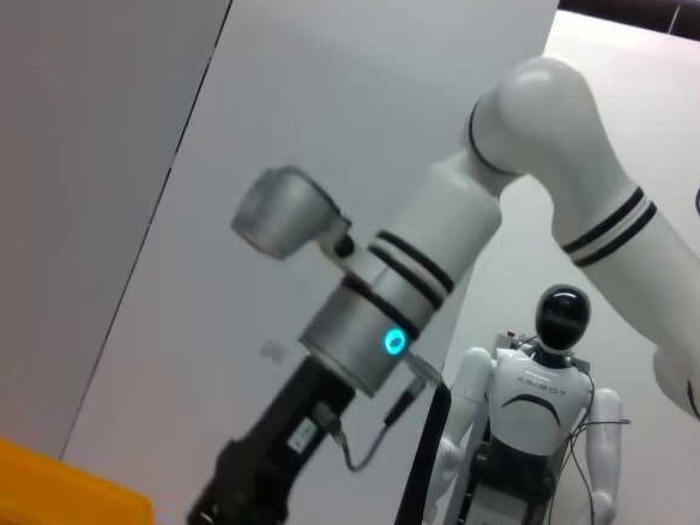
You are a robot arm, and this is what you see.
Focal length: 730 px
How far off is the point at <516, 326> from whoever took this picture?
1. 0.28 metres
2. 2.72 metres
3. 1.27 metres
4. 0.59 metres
2.

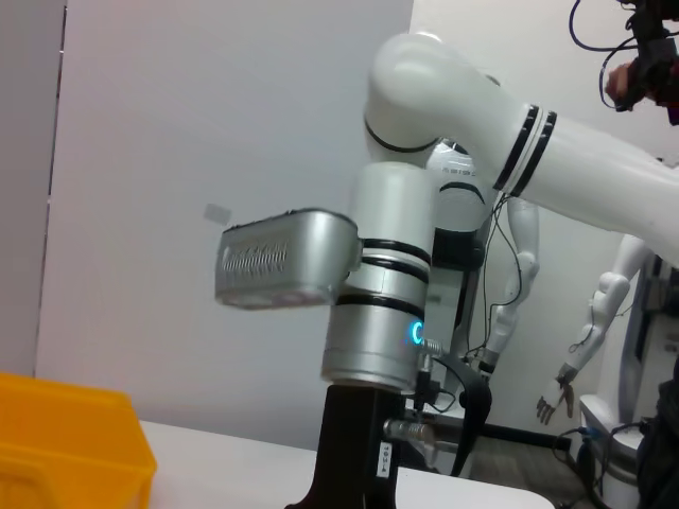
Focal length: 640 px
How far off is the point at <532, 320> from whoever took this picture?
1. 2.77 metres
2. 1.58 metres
1.

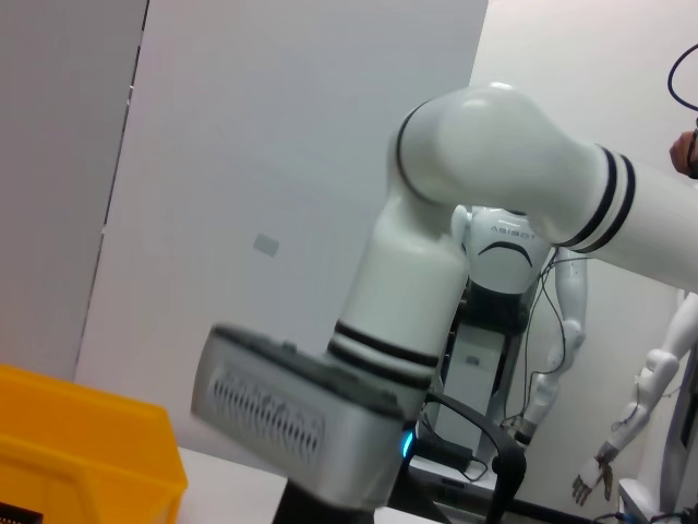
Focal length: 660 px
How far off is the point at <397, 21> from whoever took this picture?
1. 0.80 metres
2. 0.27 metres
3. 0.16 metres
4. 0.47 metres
1.

